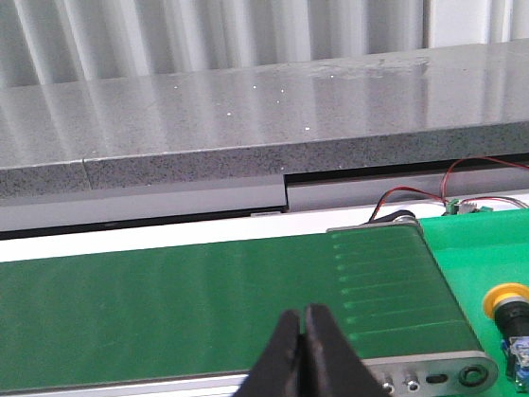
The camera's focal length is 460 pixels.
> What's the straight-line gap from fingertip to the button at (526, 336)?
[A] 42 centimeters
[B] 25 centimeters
B
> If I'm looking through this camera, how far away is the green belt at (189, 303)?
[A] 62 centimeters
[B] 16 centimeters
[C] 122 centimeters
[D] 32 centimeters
D
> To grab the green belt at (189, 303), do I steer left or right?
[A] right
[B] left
B
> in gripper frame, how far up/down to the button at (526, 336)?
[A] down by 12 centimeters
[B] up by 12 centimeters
A
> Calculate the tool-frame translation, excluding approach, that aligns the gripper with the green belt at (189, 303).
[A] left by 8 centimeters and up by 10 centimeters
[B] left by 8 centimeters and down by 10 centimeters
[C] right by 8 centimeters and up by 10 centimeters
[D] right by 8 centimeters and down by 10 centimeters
B
